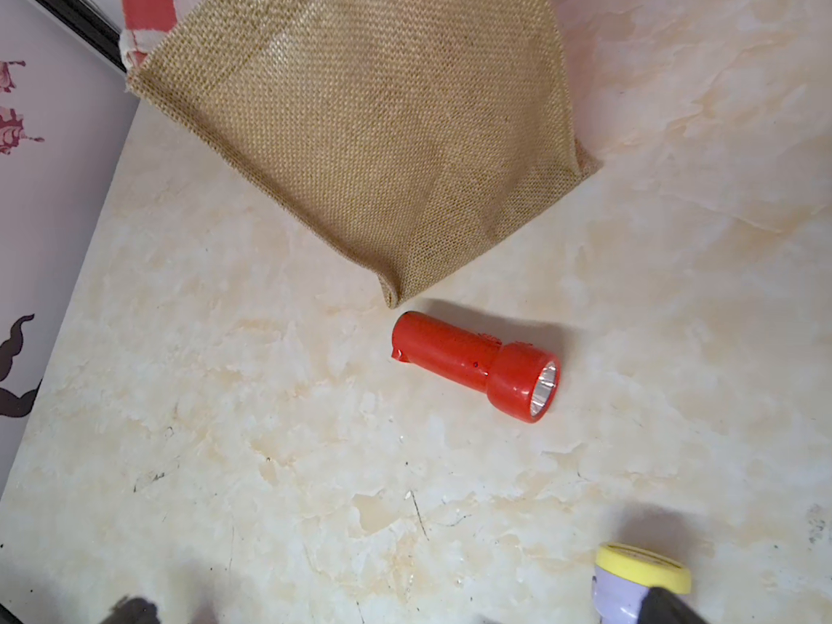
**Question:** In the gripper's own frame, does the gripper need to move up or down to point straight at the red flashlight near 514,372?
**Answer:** down

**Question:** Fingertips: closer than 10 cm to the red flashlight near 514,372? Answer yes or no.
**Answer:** no

